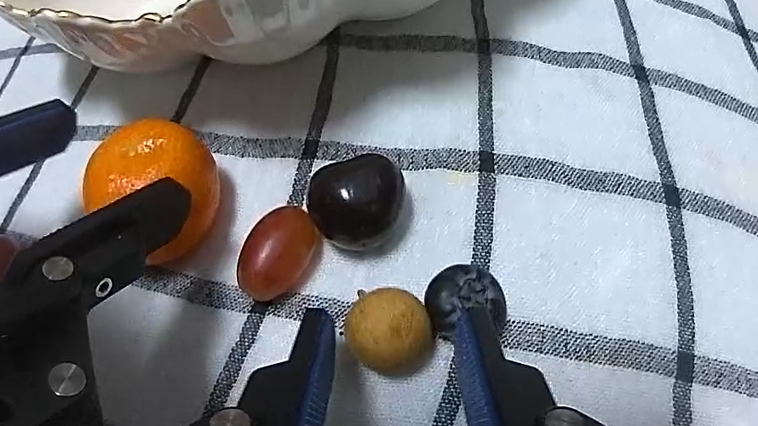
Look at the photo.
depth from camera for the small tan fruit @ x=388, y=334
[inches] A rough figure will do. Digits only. 5
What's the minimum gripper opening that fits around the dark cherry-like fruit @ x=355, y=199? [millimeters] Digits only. 27
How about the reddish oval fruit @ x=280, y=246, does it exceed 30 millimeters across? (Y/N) N
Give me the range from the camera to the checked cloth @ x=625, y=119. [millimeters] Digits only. 165
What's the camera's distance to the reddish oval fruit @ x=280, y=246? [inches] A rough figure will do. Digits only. 6
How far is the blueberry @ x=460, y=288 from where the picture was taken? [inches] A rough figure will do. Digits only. 5
